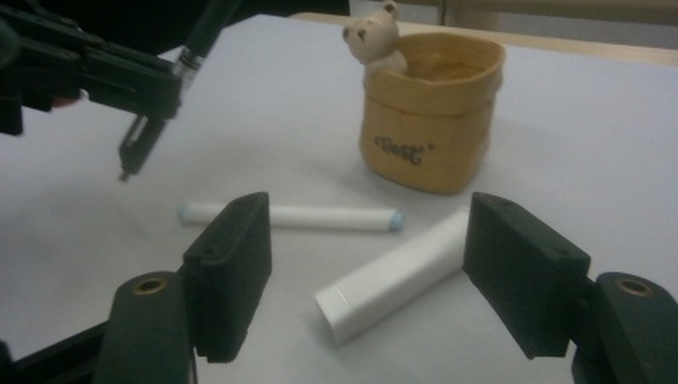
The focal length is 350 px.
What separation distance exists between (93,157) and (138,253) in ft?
0.500

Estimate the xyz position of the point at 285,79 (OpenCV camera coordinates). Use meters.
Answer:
(-0.059, -0.129, 0.390)

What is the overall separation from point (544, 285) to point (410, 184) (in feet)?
0.513

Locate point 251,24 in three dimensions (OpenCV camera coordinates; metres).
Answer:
(-0.141, -0.277, 0.568)

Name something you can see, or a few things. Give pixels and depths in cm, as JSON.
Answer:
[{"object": "white tube", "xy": [400, 277], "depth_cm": 15.6}, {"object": "white pen", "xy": [306, 216], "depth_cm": 21.0}, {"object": "black pen", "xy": [207, 34], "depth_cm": 16.4}]

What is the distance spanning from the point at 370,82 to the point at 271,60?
28.6cm

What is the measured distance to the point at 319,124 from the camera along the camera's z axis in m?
0.308

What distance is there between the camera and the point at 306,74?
15.48 inches

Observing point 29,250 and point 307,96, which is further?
point 307,96

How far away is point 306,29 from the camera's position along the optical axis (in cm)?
51.3

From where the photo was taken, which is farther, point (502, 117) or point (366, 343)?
point (502, 117)

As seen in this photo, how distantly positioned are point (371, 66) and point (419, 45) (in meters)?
0.056

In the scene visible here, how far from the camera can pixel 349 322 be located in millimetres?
149

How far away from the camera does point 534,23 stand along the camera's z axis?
2019mm

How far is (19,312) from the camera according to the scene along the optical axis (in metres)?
0.195

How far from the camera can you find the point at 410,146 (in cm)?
20.1

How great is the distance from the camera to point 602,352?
0.196 ft

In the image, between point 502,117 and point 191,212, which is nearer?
point 191,212
